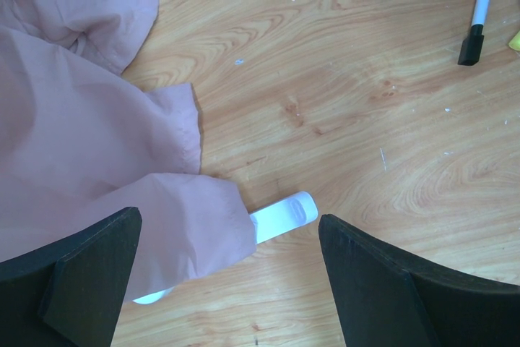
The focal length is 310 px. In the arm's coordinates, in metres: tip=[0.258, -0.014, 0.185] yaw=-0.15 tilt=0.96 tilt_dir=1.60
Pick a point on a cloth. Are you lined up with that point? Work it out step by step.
Cloth: at (52, 147)
Spot straight below the gripper: (267, 206)
Gap right in the picture ≈ -0.195 m
Gap up in the picture ≈ 0.050 m
Picture right, in the arm's axes = (cos(yaw), sin(yaw)) = (cos(-0.15), sin(-0.15)) = (0.989, -0.149)
Picture up, in the arm's axes = (-sin(yaw), cos(yaw)) = (0.149, 0.989)
Move = gap right · picture right + gap up · picture up = -0.195 · (0.989, -0.149) + 0.050 · (0.149, 0.989) = (-0.185, 0.079) m
Target = tip + move = (0.258, -0.014) + (-0.185, 0.079) = (0.073, 0.065) m
Length of the move = √((-0.185)² + 0.079²) = 0.201 m
Lined up (within 0.02 m)? 0.201 ≥ 0.02, so no
